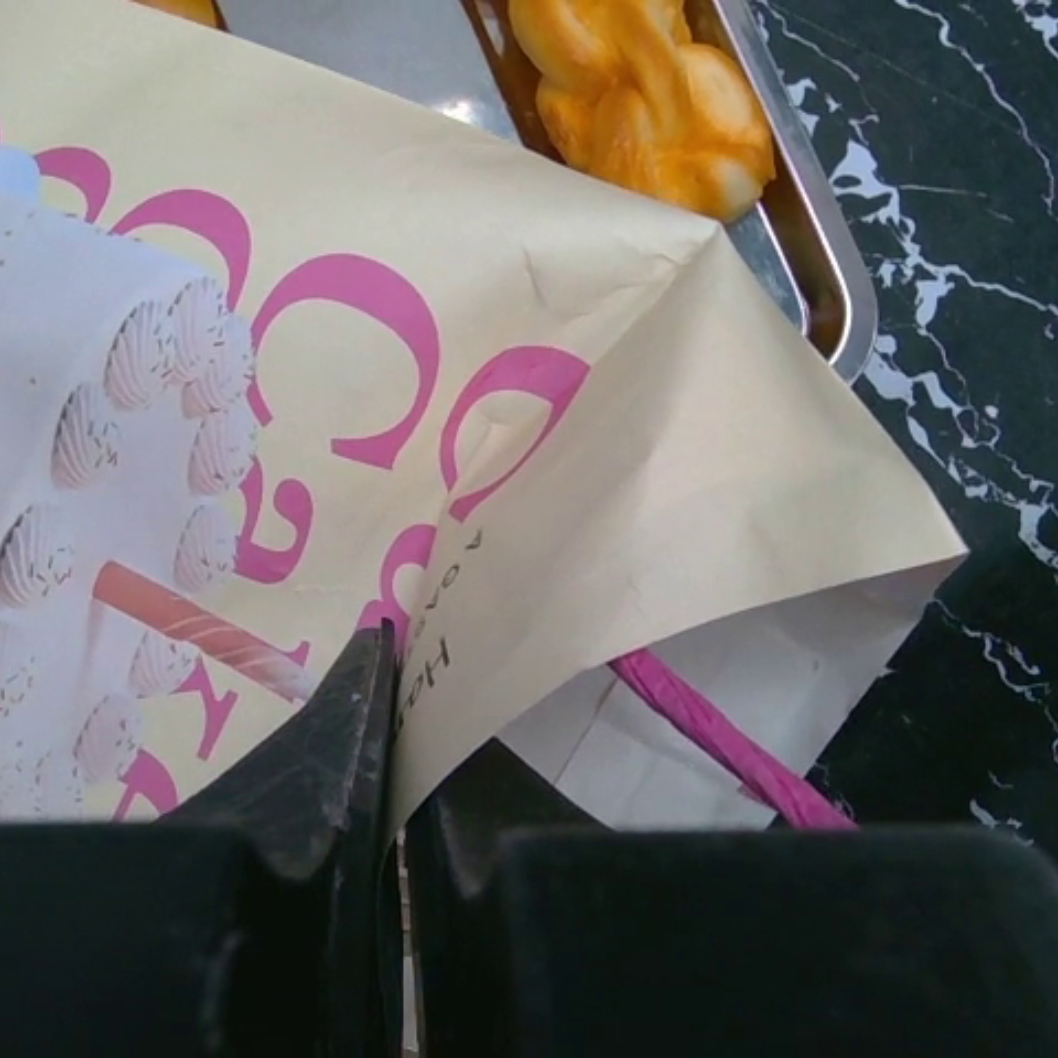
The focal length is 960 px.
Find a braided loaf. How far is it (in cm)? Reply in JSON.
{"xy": [649, 109], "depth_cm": 30.7}
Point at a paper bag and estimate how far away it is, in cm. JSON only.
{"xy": [142, 369], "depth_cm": 15.2}
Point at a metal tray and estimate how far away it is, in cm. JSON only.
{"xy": [428, 49], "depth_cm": 33.7}
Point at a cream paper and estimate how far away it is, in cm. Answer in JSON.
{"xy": [578, 468], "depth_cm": 11.0}
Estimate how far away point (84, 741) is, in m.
0.15
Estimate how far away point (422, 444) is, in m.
0.14
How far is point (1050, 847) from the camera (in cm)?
31.6
